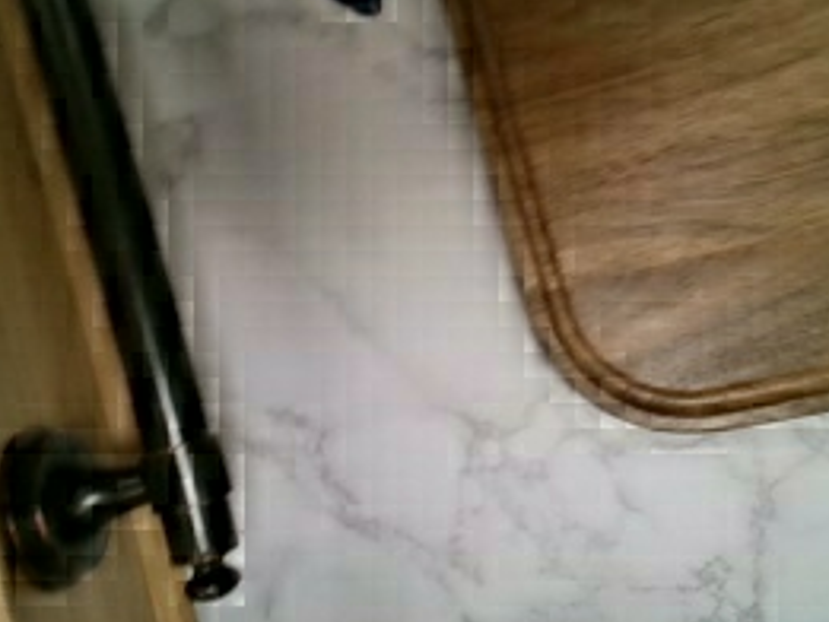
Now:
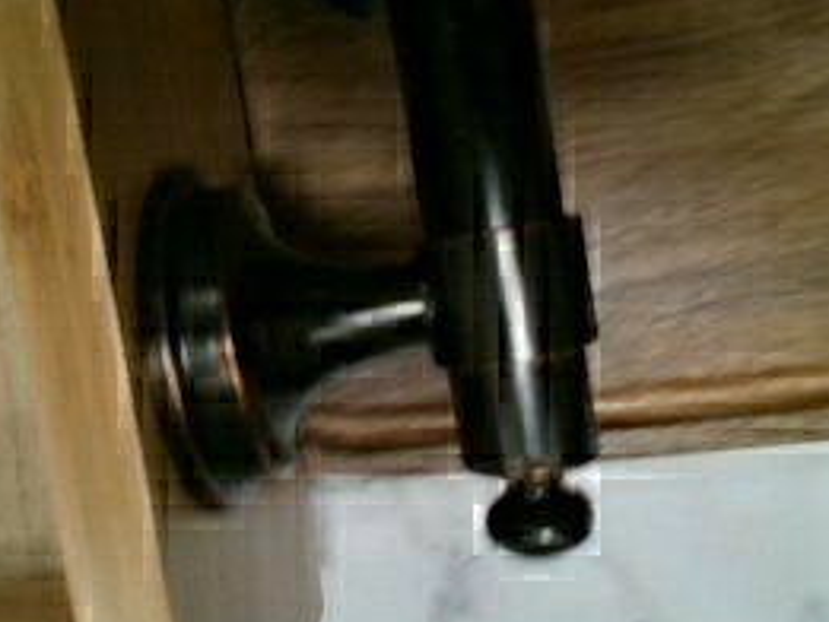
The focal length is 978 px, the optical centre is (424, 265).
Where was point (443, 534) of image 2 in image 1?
[748, 473]
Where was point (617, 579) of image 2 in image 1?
out of view
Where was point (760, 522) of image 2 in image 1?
out of view
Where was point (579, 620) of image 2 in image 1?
out of view
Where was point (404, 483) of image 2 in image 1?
[719, 443]
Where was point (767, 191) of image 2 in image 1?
out of view
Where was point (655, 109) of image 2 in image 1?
out of view
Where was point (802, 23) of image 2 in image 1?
out of view
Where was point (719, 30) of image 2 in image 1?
out of view
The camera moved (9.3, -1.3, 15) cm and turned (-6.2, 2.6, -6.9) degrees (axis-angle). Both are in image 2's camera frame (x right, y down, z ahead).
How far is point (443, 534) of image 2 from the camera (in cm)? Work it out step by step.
Same point in image 1: (748, 473)
Lens distortion: small
Without the rotation = (748, 473) rotated by (6.2, -2.6, 6.9) degrees = (674, 396)
Shift in x = 674 − 443 = 231 px
Pixels from centre = 674 − 424 = 250 px
Depth = (focal length × move right − pixels from centre × move ahead) / shift = (978 × 9.3 − 250 × 15) / 231 = (9095.4 − 3750) / 231 = 5345.4 / 231 = 23.1 cm
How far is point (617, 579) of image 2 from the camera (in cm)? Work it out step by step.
Same point in image 1: out of view, so can't triangulate
Depth by eye ≈ 23.3 cm
